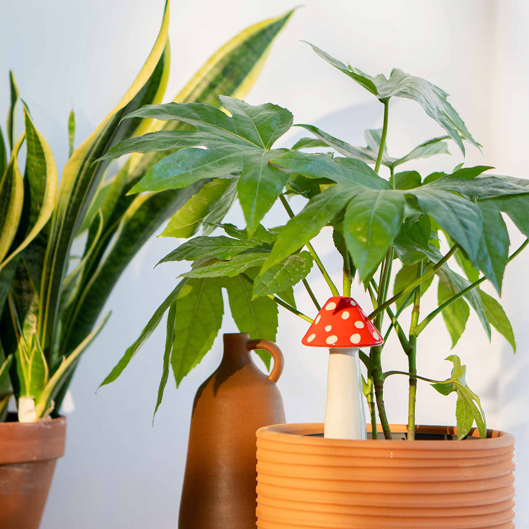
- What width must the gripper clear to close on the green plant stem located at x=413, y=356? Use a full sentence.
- Measured across, the green plant stem located at x=413, y=356 comes to 0.007 m.
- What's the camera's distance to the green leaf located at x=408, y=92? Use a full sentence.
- The distance from the camera to the green leaf located at x=408, y=92 comes out to 0.621 m.
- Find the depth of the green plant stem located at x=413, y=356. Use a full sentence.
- The green plant stem located at x=413, y=356 is at a depth of 0.672 m.
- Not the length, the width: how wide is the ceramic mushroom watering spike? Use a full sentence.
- The width of the ceramic mushroom watering spike is 0.060 m.
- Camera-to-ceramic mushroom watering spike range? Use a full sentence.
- As far as I can tell, the ceramic mushroom watering spike is 0.645 m from the camera.
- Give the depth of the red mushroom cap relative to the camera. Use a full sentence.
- The red mushroom cap is at a depth of 0.621 m.
